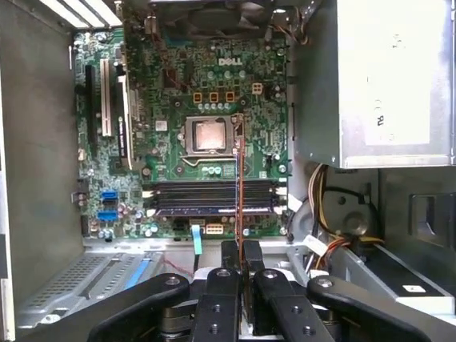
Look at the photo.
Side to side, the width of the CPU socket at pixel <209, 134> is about 2 inches.
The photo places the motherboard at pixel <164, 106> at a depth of 14 inches.
